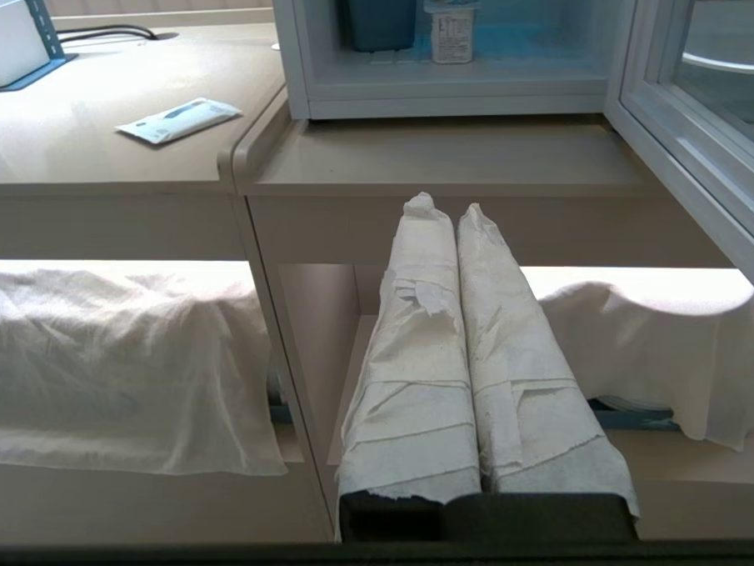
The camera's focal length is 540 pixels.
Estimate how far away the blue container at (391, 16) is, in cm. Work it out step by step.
Actual size ~ 8.2 cm
Edges: (348, 19), (415, 15)
Apparent size = sqrt((415 - 348)**2 + (19 - 15)**2) = 67 px
Distance = focal length * actual size / apparent size = 540 * 8.2 / 67 = 66.1 cm
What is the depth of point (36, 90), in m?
0.82
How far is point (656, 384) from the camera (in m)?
0.79
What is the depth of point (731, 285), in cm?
73.9
